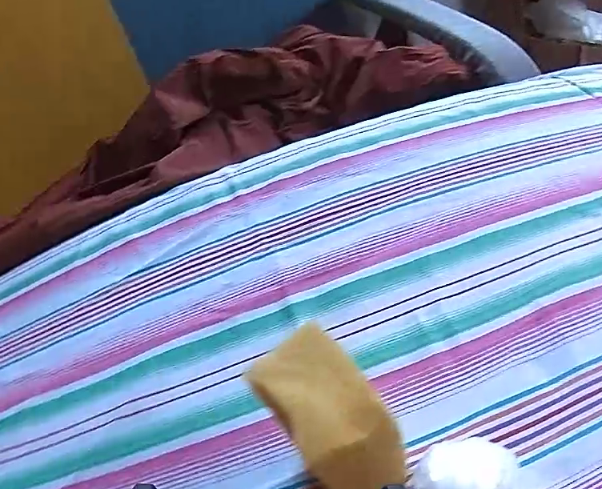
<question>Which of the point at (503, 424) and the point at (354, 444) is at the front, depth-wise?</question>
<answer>the point at (354, 444)</answer>
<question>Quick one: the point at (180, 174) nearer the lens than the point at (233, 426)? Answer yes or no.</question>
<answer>no</answer>
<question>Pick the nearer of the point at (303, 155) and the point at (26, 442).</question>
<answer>the point at (26, 442)</answer>
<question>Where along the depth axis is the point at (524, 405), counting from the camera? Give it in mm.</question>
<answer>roughly 210 millimeters</answer>
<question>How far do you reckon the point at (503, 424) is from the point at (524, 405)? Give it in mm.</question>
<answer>roughly 16 millimeters</answer>
